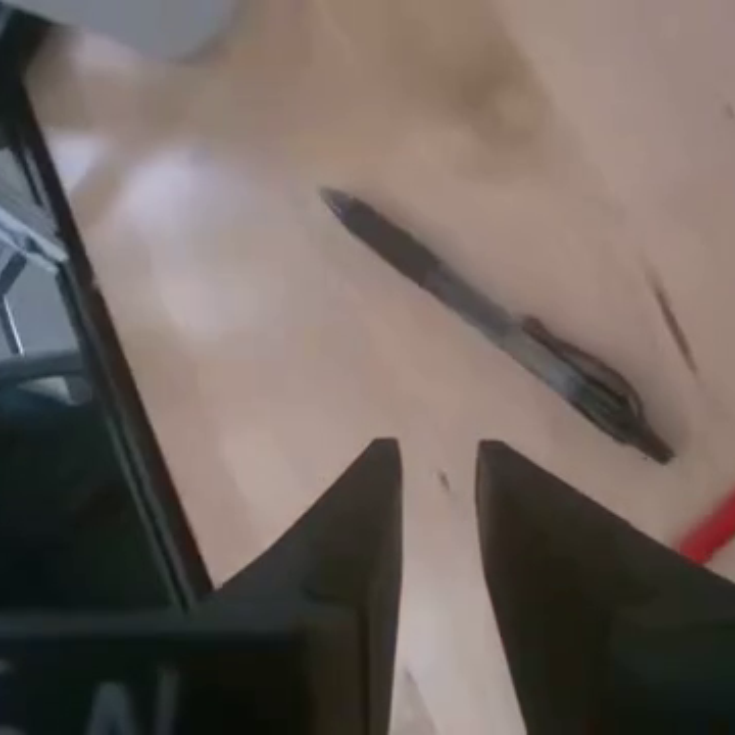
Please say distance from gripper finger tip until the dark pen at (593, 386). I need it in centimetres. about 8.9 cm
